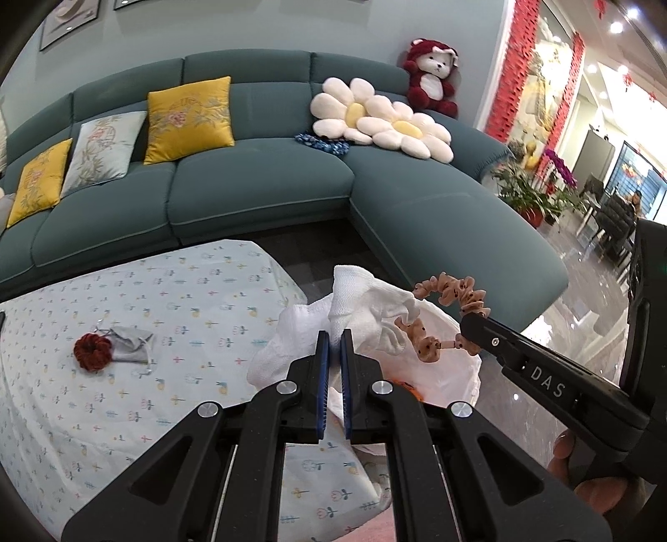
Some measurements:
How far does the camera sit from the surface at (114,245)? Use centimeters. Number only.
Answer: 64.3
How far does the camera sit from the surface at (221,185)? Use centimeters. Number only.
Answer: 77.7
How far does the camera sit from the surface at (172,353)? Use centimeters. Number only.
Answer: 31.3
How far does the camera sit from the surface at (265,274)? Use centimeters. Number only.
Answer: 45.3
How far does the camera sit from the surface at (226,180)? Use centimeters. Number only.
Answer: 79.1
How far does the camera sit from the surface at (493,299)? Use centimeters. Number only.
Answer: 54.9
